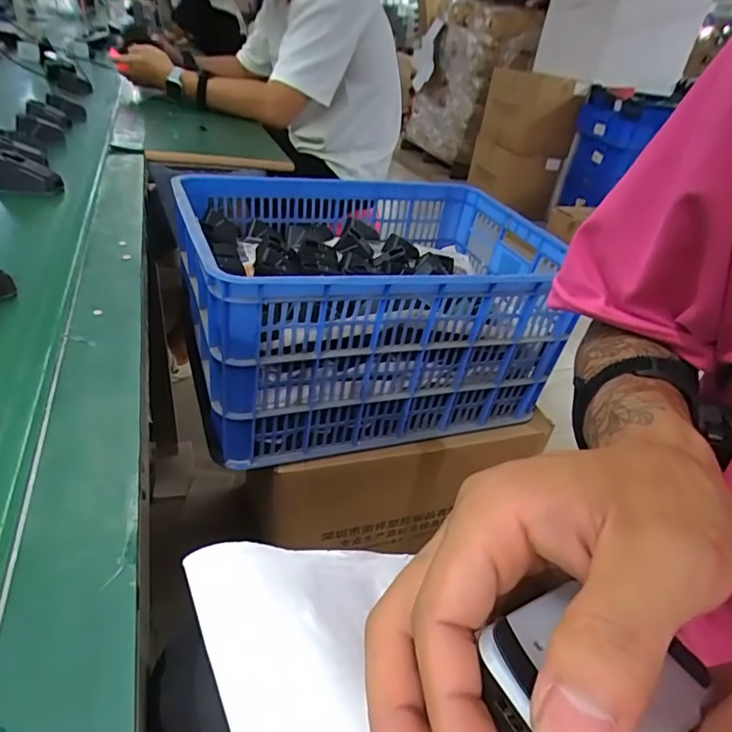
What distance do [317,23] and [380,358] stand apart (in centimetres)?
88.6

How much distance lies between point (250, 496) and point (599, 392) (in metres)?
0.980

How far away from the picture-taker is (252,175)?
2.874 ft

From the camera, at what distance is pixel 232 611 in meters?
0.204

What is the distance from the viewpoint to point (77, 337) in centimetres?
37.2

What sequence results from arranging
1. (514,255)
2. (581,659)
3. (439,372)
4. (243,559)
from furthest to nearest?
(514,255), (439,372), (243,559), (581,659)

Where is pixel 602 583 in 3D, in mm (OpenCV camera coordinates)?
(61, 56, 130)

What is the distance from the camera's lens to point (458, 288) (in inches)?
26.17

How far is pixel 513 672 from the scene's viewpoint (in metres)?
0.131

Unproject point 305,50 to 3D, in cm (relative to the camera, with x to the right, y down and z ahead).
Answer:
(-13.7, -71.3, 113.8)

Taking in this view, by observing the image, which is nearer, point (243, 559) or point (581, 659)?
point (581, 659)

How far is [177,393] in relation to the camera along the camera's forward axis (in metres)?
1.450

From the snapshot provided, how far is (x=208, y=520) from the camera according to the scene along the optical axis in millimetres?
1059

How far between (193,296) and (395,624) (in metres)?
0.735

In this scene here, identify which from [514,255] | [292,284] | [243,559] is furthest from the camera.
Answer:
[514,255]

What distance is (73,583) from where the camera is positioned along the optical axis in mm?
221

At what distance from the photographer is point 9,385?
12.93 inches

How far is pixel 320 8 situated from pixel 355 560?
1.263m

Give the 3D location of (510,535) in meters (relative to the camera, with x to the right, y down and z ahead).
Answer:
(0.042, 0.049, 0.146)

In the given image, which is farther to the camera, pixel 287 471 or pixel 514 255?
pixel 514 255

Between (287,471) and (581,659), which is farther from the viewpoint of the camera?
(287,471)

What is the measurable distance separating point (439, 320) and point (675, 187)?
439 millimetres

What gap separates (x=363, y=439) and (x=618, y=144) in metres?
2.428
